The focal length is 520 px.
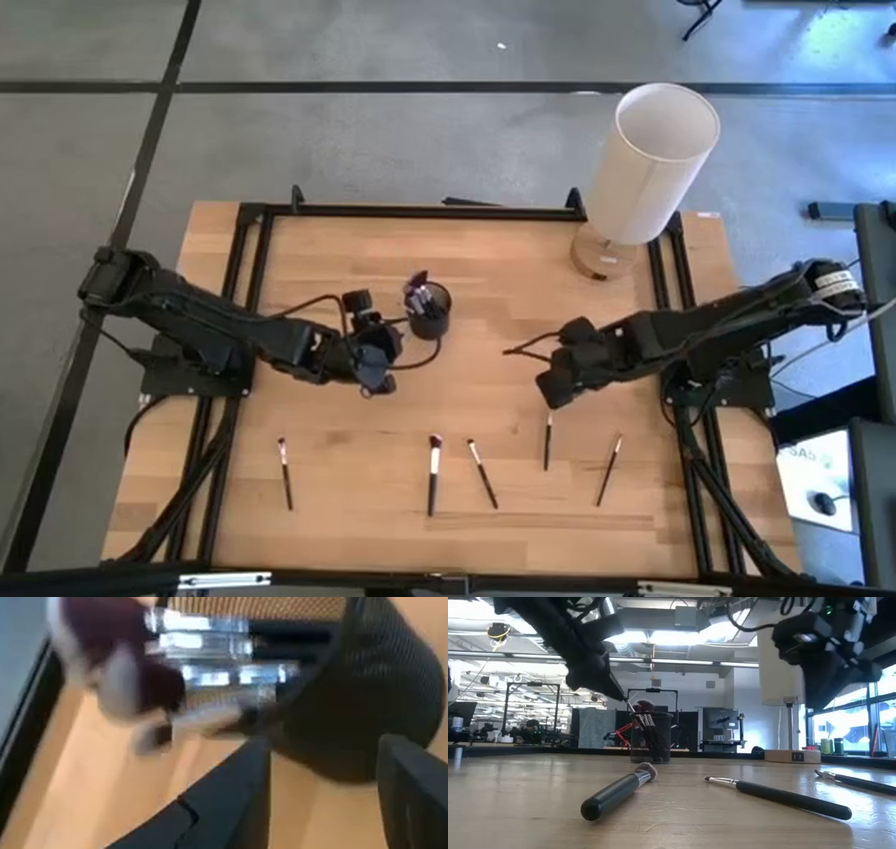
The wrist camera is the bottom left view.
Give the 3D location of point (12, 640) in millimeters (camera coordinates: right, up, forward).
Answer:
(-1062, 419, 2671)

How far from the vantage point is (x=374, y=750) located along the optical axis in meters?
0.20

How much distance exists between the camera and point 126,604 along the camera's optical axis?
17.2cm

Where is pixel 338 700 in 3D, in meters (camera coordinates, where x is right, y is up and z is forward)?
(0.038, 0.008, 0.168)

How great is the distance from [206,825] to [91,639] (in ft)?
0.35

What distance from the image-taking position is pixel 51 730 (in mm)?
401

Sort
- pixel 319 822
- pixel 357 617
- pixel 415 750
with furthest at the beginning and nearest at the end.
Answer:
pixel 319 822 → pixel 357 617 → pixel 415 750

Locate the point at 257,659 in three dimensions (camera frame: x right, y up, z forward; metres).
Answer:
(0.012, 0.022, 0.181)

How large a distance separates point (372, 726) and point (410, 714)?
0.02m

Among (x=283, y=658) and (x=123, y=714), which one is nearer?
(x=123, y=714)

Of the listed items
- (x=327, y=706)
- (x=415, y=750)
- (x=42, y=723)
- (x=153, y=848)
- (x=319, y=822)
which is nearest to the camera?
(x=153, y=848)

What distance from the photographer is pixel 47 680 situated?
1.339 ft

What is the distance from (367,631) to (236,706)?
0.05 meters

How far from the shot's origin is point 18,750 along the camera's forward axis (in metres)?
0.40

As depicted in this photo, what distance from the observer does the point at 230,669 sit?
17.5cm

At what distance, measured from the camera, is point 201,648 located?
17.6 cm

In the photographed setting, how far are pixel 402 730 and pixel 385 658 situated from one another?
4.2cm

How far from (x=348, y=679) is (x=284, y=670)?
2.1 cm

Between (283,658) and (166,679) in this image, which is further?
(283,658)

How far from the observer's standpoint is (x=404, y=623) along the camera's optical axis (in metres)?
0.19

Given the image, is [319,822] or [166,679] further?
[319,822]

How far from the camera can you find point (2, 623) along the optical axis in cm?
280.4

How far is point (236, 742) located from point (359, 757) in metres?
0.09
